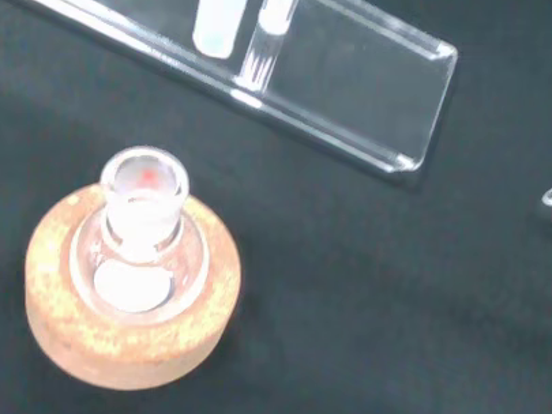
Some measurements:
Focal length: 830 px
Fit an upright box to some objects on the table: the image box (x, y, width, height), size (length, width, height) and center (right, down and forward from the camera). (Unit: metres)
1. small glass pear-shaped flask: [70, 147, 140, 177], [0.048, 0.038, 0.083], [-0.050, 0.020, 0.318] m

